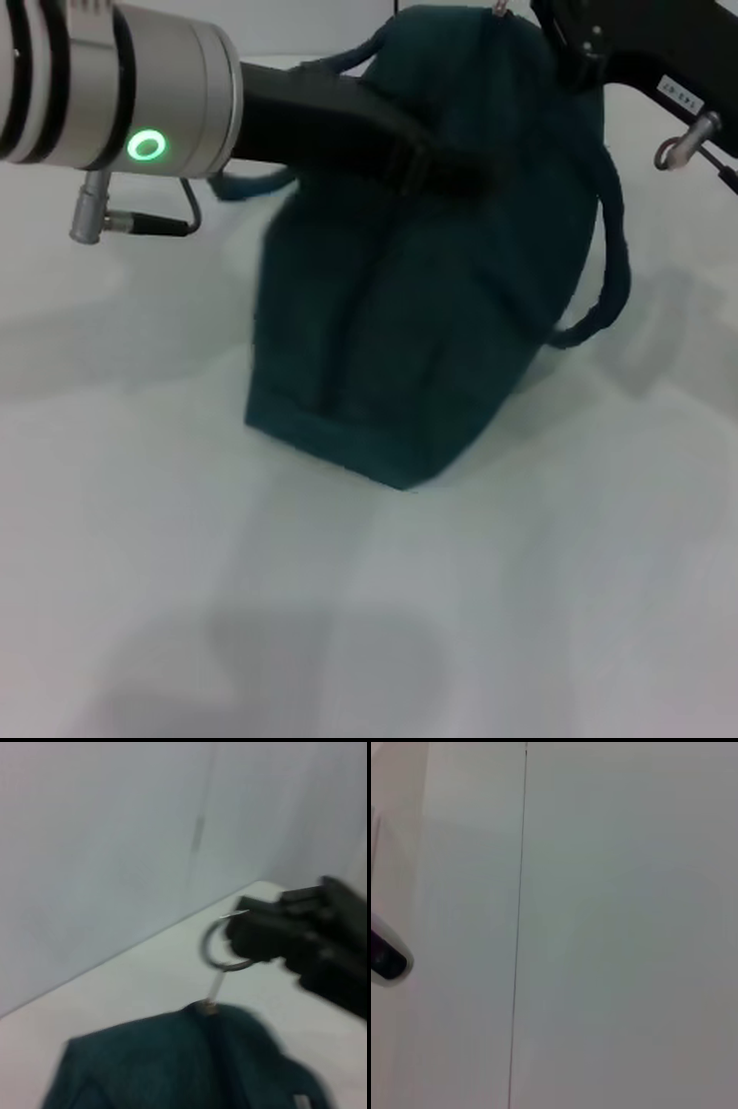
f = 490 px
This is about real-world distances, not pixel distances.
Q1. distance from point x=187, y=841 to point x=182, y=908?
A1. Around 4.1 inches.

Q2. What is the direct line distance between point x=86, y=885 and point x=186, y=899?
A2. Just about 7.6 inches.

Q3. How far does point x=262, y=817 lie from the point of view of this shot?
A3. 26.3 inches from the camera.

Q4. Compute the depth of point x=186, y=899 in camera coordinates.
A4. It's roughly 24.1 inches from the lens.

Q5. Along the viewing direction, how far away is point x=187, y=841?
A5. Close to 21.4 inches.

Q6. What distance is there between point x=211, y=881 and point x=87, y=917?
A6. ~8.9 inches

